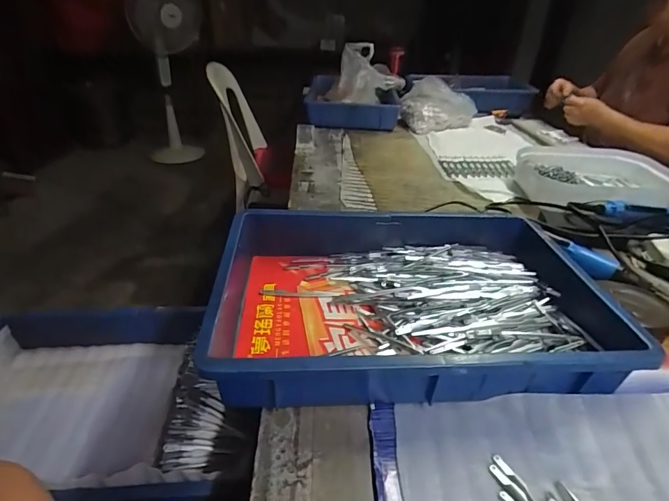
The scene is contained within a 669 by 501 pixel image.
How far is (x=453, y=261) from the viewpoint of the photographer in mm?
567

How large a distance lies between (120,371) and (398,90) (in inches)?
49.58

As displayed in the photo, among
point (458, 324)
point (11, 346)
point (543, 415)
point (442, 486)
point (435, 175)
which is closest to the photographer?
point (442, 486)

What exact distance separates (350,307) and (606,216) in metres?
0.513

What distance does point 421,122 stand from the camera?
1220 millimetres

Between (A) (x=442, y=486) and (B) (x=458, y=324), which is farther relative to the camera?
(B) (x=458, y=324)

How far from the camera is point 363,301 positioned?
0.513m

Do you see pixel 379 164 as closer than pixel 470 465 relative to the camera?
No

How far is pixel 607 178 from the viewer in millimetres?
907

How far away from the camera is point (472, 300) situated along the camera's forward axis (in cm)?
49.1

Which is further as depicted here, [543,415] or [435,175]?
[435,175]

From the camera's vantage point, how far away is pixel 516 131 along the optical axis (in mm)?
1239

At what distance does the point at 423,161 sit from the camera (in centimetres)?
101.8

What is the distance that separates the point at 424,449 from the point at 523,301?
24.3 centimetres

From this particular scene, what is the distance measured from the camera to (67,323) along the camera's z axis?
0.631 meters

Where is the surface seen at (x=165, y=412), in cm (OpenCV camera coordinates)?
(-24.5, 23.6, 57.4)

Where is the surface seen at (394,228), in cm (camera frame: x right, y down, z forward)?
(9.0, -3.3, 59.1)

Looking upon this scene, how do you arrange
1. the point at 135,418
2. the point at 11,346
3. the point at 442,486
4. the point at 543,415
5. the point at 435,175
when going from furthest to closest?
the point at 435,175, the point at 11,346, the point at 135,418, the point at 543,415, the point at 442,486

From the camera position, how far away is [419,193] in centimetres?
84.8

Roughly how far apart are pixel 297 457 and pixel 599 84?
1.524 meters

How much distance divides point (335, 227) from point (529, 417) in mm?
337

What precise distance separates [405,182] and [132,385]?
0.664 meters

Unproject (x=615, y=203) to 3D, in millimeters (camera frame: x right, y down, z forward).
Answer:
(494, -83, 694)
